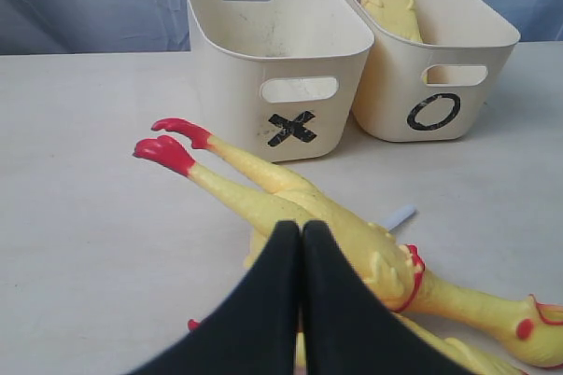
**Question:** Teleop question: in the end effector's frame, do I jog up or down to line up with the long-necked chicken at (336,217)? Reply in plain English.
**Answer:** Shift down.

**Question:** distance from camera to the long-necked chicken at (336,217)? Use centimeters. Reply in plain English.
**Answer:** I'd estimate 32.5 cm.

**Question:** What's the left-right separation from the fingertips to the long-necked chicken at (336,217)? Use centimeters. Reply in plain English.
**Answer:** Something like 2.6 cm to the right.

